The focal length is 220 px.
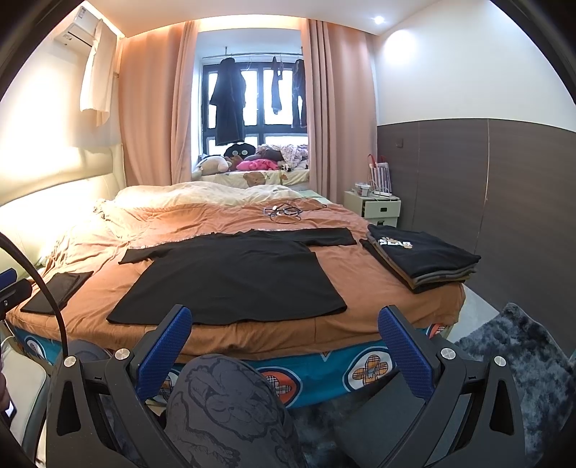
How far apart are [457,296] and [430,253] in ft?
0.539

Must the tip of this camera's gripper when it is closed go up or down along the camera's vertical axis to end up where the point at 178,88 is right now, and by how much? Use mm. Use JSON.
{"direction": "up", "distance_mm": 1400}

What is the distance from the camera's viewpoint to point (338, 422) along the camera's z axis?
1.646 feet

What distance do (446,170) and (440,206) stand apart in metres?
0.323

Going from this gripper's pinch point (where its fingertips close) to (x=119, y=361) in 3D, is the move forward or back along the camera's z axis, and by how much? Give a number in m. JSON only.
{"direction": "back", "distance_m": 0.066}

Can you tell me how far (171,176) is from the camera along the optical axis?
1788 mm

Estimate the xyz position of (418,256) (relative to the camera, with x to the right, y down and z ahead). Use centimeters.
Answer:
(35.4, 3.8, 52.8)

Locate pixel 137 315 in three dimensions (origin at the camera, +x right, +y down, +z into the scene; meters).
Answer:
(-0.308, 0.151, 0.371)

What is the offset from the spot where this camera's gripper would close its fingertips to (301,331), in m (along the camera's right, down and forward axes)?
(0.029, 0.140, 0.290)

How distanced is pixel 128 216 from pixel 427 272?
132.1 cm

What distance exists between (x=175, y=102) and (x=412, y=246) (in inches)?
81.67

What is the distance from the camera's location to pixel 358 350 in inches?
18.60

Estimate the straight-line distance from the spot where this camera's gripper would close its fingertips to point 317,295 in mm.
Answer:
358

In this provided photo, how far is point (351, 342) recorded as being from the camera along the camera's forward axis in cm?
45.2

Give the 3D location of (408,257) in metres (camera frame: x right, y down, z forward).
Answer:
(0.326, 0.039, 0.536)

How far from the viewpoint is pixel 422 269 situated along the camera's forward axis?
467 mm

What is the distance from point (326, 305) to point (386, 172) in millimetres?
1975

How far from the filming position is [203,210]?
1.252 m

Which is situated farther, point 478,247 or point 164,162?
point 164,162

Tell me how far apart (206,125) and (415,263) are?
7.049 ft

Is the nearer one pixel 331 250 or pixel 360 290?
pixel 360 290

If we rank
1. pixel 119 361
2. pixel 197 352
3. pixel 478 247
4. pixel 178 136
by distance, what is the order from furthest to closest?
1. pixel 178 136
2. pixel 478 247
3. pixel 197 352
4. pixel 119 361

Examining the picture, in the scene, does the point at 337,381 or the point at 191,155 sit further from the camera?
the point at 191,155

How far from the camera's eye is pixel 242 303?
17.41 inches

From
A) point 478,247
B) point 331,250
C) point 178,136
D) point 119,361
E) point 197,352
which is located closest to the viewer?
point 119,361

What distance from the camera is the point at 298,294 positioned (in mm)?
475

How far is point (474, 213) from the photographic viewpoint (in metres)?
1.213
